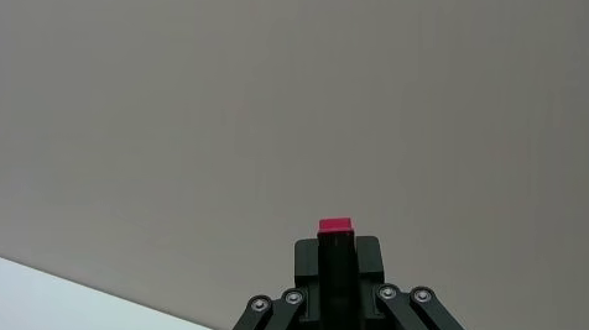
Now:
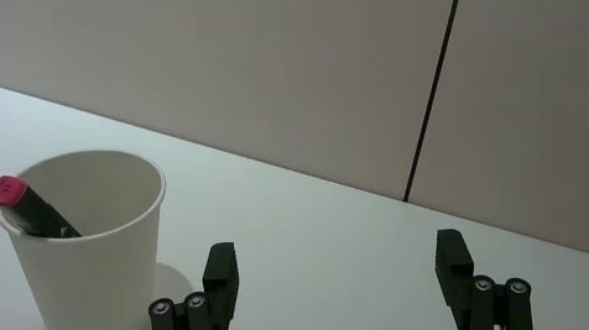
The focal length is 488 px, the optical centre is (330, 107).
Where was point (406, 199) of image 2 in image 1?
out of view
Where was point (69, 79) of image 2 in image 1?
[193, 284]
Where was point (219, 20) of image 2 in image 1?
[386, 224]
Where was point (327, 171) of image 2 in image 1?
out of view
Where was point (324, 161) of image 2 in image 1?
out of view
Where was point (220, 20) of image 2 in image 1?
[388, 224]
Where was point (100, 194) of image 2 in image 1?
out of view
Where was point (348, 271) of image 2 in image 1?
out of view
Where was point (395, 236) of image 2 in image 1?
out of view
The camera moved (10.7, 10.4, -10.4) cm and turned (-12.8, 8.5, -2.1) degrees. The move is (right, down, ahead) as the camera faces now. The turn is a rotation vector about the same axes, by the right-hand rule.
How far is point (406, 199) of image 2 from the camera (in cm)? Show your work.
Same point in image 1: out of view, so can't triangulate
Depth: about 60.0 cm
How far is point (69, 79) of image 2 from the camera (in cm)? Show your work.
Same point in image 1: (193, 284)
Lens distortion: small
Corrected for the turn = (193, 284) rotated by (12.8, -8.5, 2.1) degrees = (116, 168)
Parallax in y = 168 - 79 = 89 px
Pixels from centre = 168 - 107 = 61 px
Depth = (focal length * move down - pixels from centre * move ahead) / parallax = (488 * 10.4 - 61 * (-10.4)) / 89 = (5075.2 - (-634.4)) / 89 = 5709.6 / 89 = 64.2 cm
